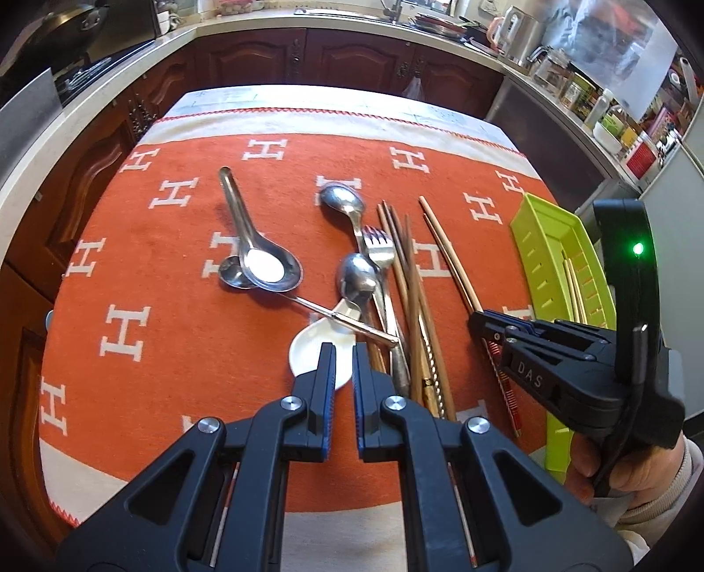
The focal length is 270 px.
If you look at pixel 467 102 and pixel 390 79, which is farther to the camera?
pixel 467 102

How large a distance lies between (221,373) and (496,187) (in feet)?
1.274

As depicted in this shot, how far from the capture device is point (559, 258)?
27.5 cm

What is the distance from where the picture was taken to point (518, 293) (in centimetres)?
23.6

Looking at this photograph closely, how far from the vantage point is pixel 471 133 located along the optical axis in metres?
0.410

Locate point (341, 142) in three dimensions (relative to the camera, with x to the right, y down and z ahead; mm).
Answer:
(-5, -167, 309)

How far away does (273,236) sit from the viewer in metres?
0.224

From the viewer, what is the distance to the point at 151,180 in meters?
0.237

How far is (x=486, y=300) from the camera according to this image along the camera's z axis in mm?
224

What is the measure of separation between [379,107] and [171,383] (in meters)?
0.471

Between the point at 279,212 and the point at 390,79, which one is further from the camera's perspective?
the point at 390,79

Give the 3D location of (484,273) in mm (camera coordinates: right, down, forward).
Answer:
(136, -3, 240)

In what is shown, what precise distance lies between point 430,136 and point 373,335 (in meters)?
0.329

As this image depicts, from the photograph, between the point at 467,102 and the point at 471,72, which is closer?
the point at 471,72

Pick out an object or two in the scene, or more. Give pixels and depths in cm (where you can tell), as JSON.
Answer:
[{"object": "orange cloth", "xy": [154, 352], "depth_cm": 15.7}, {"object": "white ceramic spoon", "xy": [315, 352]}]

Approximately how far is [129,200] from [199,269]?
0.144m

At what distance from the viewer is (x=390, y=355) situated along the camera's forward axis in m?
0.182

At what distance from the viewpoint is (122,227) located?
20.2 centimetres
